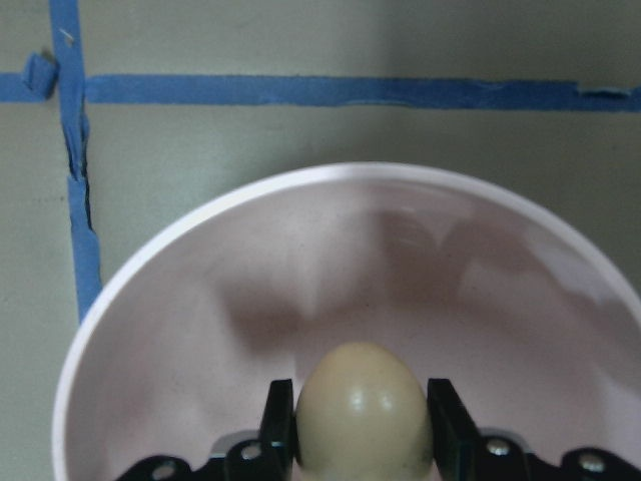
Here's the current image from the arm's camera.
depth of the light-brown egg at [363, 406]
(Unit: inches)
Answer: Around 5.2 inches.
Along the viewing direction, how far away is the point at [494, 430]? (Unit: inches)
Answer: Around 4.7 inches.
Distance of the point at [63, 125] from the lens? (Unit: inches)
Answer: Around 6.5 inches.
How distant is the point at [34, 377] from the light-brown egg at [363, 406]? (Unit: inches)
Answer: Around 5.4 inches.
Nearer to camera: the point at [311, 464], or the point at [452, 377]?
Answer: The point at [311, 464].
From the camera, how far is the point at [34, 377]? (Unit: inches)
Answer: Around 7.3 inches.
For this image, determine the depth of the point at [368, 138]. (Unit: inches)
Answer: Around 6.5 inches.
